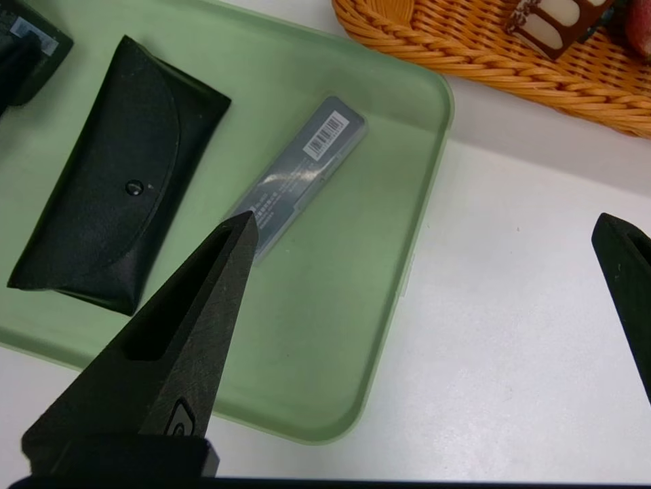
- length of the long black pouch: 16 centimeters
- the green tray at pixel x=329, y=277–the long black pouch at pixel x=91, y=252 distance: 15 centimeters
